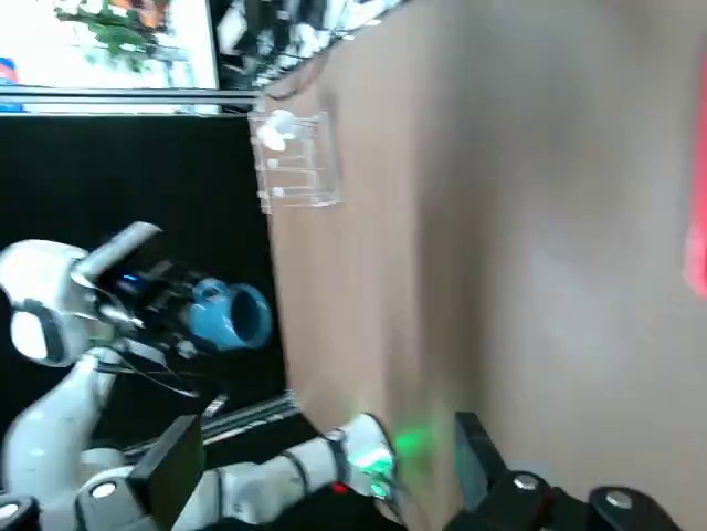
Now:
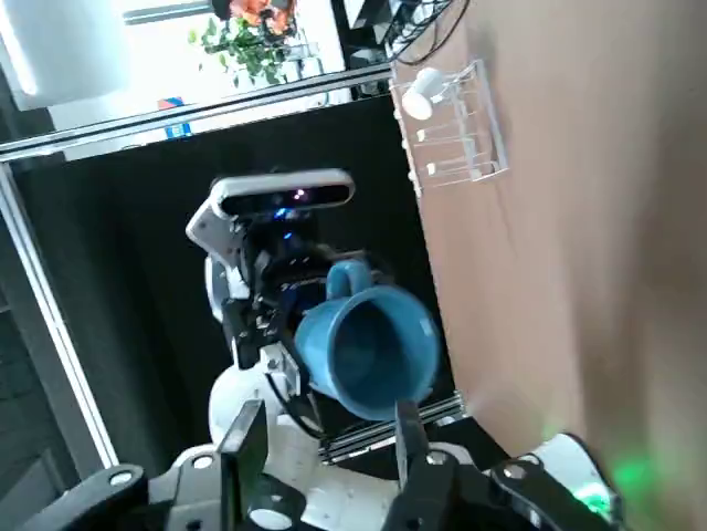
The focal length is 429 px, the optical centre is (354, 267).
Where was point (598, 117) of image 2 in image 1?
[395, 175]
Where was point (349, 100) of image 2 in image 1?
[215, 113]
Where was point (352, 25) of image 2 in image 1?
[226, 51]
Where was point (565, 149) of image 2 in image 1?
[376, 194]
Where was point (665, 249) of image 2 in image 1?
[427, 272]
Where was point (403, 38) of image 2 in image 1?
[270, 75]
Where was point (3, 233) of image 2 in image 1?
out of view
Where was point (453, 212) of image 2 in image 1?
[297, 230]
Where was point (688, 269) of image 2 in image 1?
[437, 286]
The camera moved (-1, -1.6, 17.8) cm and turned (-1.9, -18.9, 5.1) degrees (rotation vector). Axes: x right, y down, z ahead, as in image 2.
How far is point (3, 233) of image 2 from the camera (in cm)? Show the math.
Match in image 1: out of view, so can't triangulate
Depth by eye ≈ 119.9 cm
